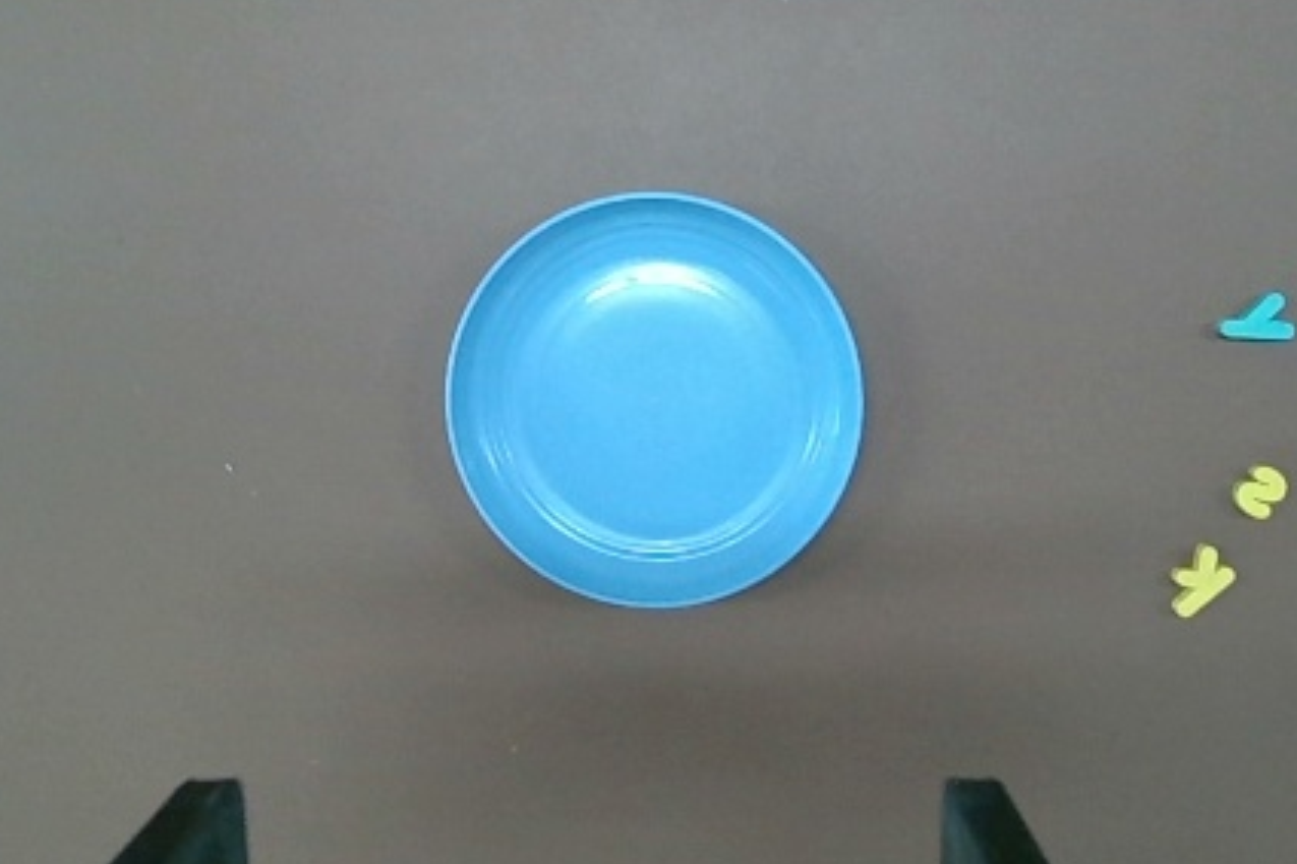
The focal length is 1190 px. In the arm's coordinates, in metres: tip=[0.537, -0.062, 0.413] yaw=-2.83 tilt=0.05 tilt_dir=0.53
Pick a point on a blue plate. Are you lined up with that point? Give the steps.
Blue plate: pixel (651, 377)
Spot straight below the gripper: (696, 401)
Error right in the image: about -0.021 m
Error up in the image: about 0.012 m
Image right, in the arm's axes = (cos(yaw), sin(yaw)) = (cos(-2.83), sin(-2.83)) = (-0.952, -0.307)
Image up, in the arm's axes = (-sin(yaw), cos(yaw)) = (0.307, -0.952)
Move = error right * image right + error up * image up = -0.021 * (-0.952, -0.307) + 0.012 * (0.307, -0.952) = (0.024, -0.005) m
Goal = tip + move = (0.537, -0.062) + (0.024, -0.005) = (0.561, -0.067) m
Distance to move = sqrt(0.024^2 + (-0.005)^2) = 0.025 m
Lined up (within 0.02 m)? 0.025 >= 0.02, so no
